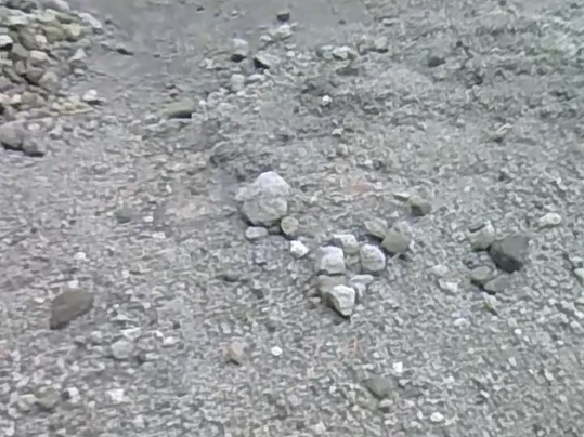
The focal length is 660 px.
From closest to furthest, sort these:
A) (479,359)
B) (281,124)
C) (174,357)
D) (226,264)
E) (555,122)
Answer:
1. (479,359)
2. (174,357)
3. (226,264)
4. (555,122)
5. (281,124)

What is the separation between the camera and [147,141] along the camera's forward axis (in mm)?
2306

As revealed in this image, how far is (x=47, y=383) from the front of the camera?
1435mm

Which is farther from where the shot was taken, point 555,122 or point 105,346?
point 555,122

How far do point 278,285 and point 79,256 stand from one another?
21.95 inches

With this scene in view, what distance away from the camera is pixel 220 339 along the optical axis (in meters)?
1.504

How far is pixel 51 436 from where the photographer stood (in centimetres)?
134.4

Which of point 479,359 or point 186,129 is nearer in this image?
point 479,359

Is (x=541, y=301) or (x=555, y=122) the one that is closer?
(x=541, y=301)

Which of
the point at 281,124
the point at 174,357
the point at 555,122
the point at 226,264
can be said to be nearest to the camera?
the point at 174,357

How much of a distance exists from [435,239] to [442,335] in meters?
0.285

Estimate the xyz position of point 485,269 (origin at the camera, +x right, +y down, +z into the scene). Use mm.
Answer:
(440, 117, 1487)

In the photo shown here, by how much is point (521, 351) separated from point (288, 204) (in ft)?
2.338

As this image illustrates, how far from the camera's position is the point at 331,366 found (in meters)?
1.379

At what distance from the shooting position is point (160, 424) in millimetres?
1336

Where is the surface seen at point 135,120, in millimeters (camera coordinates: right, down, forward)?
(-571, -360, 2475)

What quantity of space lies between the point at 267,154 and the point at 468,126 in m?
0.644

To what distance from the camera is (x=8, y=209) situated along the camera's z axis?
1966 mm

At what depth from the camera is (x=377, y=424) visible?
1268mm

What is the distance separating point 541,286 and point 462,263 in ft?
0.595

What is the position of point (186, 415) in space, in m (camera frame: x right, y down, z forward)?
(-0.210, 0.397, 1.348)

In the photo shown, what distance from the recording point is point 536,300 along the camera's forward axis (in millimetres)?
1416

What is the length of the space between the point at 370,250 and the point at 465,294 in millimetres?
258
